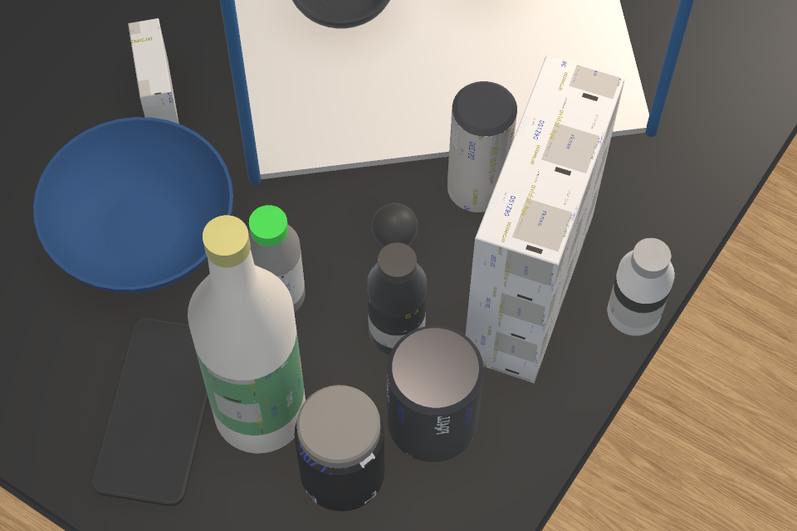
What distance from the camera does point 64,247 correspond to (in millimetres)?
1326

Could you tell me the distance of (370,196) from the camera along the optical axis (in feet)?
4.52

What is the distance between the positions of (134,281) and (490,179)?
313mm

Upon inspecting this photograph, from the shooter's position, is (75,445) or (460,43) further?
(460,43)

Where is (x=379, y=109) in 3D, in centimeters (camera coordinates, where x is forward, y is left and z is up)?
(140.9, 1.7, 14.1)

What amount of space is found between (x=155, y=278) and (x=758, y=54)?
592 millimetres

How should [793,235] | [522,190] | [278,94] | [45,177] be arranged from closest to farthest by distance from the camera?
[522,190] → [45,177] → [278,94] → [793,235]

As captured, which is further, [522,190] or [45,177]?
[45,177]

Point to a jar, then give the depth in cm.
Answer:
(340, 448), 115.1 cm

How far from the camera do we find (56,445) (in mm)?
1269

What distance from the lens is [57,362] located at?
1.30m

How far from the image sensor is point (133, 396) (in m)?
1.28

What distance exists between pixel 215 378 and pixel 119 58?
0.42 meters

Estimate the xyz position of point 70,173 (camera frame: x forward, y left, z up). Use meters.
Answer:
(1.352, 0.284, 0.080)

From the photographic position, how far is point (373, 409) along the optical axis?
1166mm

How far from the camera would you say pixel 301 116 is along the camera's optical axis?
1.41m

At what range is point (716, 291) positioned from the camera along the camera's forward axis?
230.4 cm

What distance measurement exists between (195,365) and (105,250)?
139 millimetres

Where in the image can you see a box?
(540, 216)
